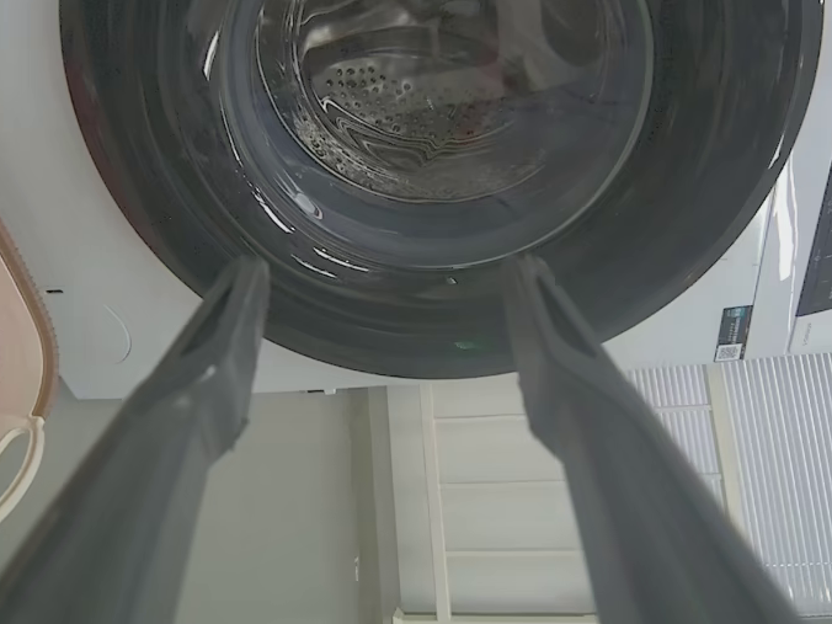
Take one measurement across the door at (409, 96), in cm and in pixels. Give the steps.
Actual size ~ 50.4 cm
Endpoints: (72, 96), (808, 96)
Apparent size = 808 - 72 = 736 px
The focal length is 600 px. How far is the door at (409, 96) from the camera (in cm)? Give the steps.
Depth = focal length * actual size / apparent size = 600 * 50.4 / 736 = 41.1 cm
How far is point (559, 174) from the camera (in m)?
0.489
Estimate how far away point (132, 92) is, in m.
0.429
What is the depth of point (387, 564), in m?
1.859
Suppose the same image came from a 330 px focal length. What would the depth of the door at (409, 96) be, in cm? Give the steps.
Depth = focal length * actual size / apparent size = 330 * 50.4 / 736 = 22.6 cm
